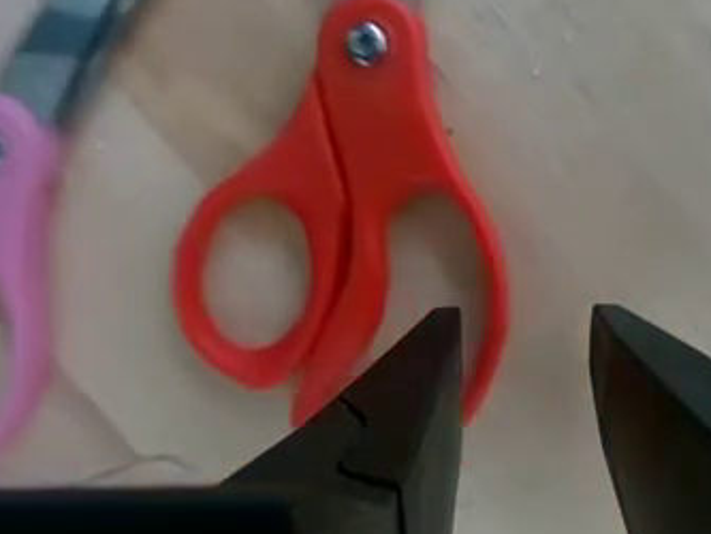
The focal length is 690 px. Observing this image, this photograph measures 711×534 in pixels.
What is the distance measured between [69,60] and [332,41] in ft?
0.15

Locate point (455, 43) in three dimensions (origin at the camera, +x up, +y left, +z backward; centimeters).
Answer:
(3.6, -1.6, -11.1)

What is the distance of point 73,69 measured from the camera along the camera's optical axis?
124 mm

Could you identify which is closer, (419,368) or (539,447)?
(419,368)

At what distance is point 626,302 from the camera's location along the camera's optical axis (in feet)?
0.36

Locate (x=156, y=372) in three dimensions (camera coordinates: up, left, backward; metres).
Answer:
(-0.019, 0.035, -0.136)

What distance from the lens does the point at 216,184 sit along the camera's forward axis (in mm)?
126

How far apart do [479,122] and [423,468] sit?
6.3 centimetres

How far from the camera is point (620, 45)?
0.341 feet

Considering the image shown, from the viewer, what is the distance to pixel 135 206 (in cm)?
13.1

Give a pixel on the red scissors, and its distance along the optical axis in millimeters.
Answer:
[336,186], 113 millimeters

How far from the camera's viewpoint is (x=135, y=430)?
0.14 m

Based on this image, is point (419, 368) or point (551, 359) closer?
point (419, 368)

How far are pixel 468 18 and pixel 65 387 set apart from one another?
100 mm

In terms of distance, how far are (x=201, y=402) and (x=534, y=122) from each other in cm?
7.8

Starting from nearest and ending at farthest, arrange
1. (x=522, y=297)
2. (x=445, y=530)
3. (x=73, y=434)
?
(x=445, y=530)
(x=522, y=297)
(x=73, y=434)

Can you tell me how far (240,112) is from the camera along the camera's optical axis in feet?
0.40

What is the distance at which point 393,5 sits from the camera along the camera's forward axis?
0.11m
